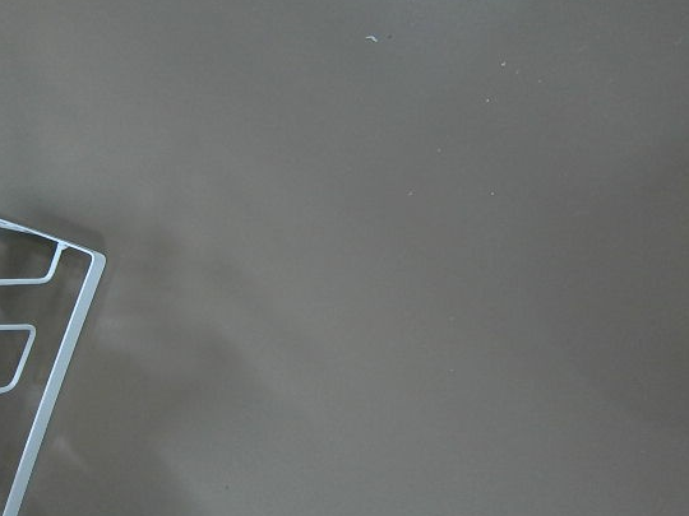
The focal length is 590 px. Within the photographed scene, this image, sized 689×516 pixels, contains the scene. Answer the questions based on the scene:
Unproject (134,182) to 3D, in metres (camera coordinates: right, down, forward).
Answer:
(-0.140, -0.050, 0.395)

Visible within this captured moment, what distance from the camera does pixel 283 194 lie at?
37.9cm

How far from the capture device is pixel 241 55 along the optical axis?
393mm

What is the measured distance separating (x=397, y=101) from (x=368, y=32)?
2.00 inches

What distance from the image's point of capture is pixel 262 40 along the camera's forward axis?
0.392 meters

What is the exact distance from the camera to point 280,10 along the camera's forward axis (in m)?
0.393

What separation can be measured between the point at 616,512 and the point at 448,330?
13.6 cm

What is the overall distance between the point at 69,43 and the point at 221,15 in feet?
0.364

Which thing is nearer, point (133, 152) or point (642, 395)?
point (642, 395)

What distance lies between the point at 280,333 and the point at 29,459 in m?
0.181

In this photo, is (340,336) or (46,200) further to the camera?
(46,200)

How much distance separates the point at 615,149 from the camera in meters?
0.353

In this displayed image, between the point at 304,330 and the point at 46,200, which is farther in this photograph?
the point at 46,200

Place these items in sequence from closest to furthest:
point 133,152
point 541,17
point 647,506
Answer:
point 647,506 < point 541,17 < point 133,152

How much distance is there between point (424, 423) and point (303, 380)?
77 mm

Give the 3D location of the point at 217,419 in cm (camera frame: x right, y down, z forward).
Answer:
(-7.9, 10.1, 37.1)

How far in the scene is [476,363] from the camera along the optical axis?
352 millimetres

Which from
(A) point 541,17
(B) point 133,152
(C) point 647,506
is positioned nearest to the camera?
(C) point 647,506

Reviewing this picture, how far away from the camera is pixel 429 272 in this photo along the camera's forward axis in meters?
0.361

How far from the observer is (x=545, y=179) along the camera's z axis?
0.357 meters

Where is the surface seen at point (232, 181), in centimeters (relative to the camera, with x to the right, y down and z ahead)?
(-7.3, -5.0, 38.5)

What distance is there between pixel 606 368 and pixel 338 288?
0.163 m

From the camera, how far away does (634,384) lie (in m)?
0.339
